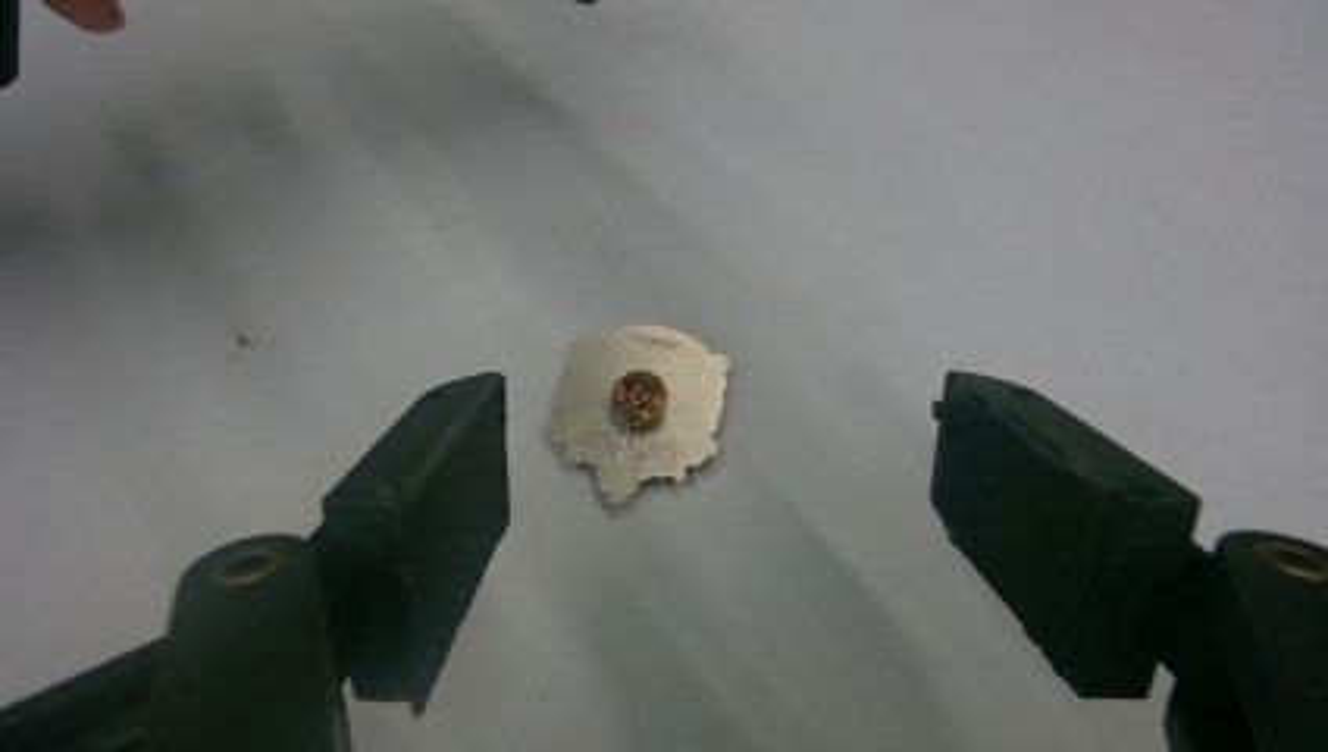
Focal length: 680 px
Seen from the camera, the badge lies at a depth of 13.5cm.
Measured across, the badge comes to 3.2cm.
